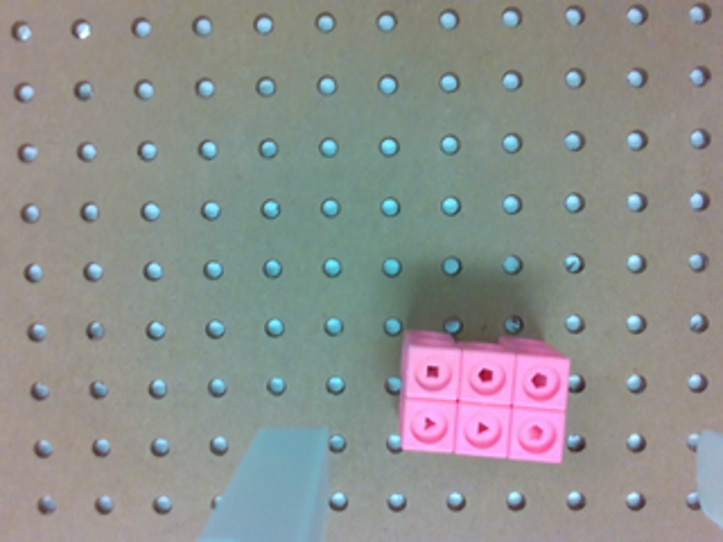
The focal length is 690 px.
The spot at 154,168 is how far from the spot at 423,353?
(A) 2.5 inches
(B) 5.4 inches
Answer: (B) 5.4 inches
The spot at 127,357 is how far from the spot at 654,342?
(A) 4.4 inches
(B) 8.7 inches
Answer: (B) 8.7 inches
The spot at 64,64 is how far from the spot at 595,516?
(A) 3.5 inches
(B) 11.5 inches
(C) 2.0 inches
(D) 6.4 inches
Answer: (B) 11.5 inches
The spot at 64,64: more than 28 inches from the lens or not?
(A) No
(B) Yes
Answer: (A) No
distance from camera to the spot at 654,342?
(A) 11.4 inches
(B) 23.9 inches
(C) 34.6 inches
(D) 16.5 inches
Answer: (A) 11.4 inches
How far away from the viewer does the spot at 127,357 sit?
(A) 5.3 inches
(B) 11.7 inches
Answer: (B) 11.7 inches
